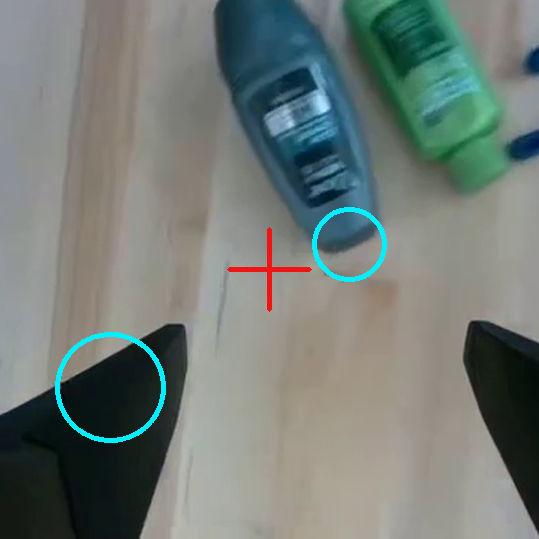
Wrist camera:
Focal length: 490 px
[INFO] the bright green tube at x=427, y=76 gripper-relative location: right: 4.3 cm, then up: 5.9 cm, then forward: 11.1 cm
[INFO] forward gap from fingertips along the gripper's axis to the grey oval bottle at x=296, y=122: 10.0 cm
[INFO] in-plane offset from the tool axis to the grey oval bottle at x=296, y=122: left: 0.8 cm, then up: 4.2 cm
